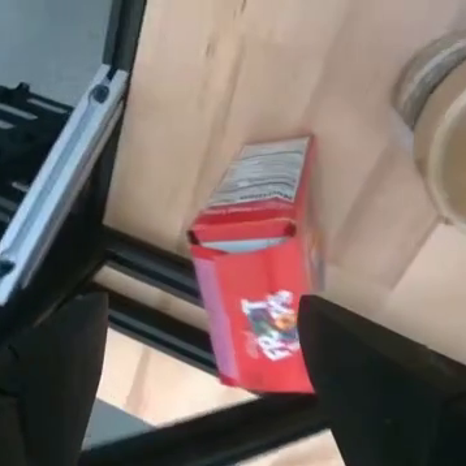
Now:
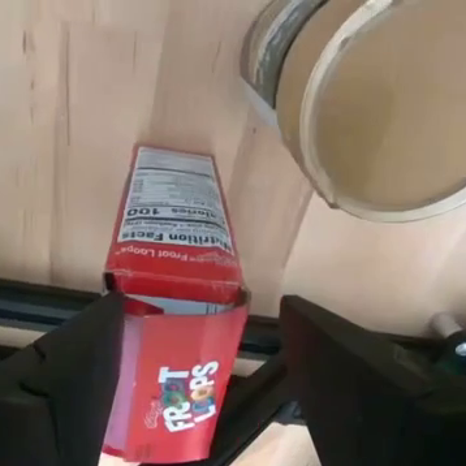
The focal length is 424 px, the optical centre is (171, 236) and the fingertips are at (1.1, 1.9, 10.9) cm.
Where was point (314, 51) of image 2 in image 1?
[457, 90]
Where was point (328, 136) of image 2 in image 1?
[455, 161]
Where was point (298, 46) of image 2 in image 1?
[445, 85]
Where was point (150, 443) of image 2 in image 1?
[259, 372]
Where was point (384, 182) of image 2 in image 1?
out of view
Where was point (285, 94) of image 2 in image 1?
[425, 122]
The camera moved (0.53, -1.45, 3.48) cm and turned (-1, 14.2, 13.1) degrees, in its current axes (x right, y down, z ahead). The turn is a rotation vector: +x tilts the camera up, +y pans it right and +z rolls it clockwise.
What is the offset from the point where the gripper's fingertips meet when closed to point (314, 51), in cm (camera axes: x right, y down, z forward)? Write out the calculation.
Same point in image 1: (457, 90)
Lens distortion: small
Corrected for the turn = (457, 90) rotated by (1, -14.2, -13.1) degrees = (291, 55)
Parallax in x = 291 − 314 = -23 px
Pixels from centre = 291 − 171 = 120 px
Depth = (focal length × move right − pixels from centre × move ahead) ÷ parallax = (424 × 0.53 − 120 × 3.48) ÷ (-23) = (224.72 − 417.6) ÷ (-23) = -192.88 ÷ (-23) = 8.4 cm
Right of the camera = (x − centre x) × depth ÷ focal length = (314 − 171) × 8.4 ÷ 424 = 2.8 cm
Down from the camera = (y − centre y) × depth ÷ focal length = (51 − 236) × 8.4 ÷ 424 = -3.7 cm
From the fingertips = (right, down, depth) − fingertips = (2.8, -3.7, 8.4) − (1.1, 1.9, 10.9) = (1.7, -5.6, -2.5) cm
If I closed now, would that point be between the fingertips? no
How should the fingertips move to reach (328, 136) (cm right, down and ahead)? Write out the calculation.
Same point in image 1: (455, 161)
Lens distortion: small
Corrected for the turn = (455, 161) rotated by (1, -14.2, -13.1) degrees = (302, 118)
Parallax in x = 302 − 328 = -26 px
Pixels from centre = 302 − 171 = 131 px
Depth = (focal length × move right − pixels from centre × move ahead) ÷ parallax = (424 × 0.53 − 131 × 3.48) ÷ (-26) = (224.72 − 455.88) ÷ (-26) = -231.16 ÷ (-26) = 8.9 cm
Right of the camera = (x − centre x) × depth ÷ focal length = (328 − 171) × 8.9 ÷ 424 = 3.3 cm
Down from the camera = (y − centre y) × depth ÷ focal length = (136 − 236) × 8.9 ÷ 424 = -2.1 cm
From the fingertips = (right, down, depth) − fingertips = (3.3, -2.1, 8.9) − (1.1, 1.9, 10.9) = (2.2, -4.0, -2.0) cm
If I closed now, would that point be between the fingertips? no
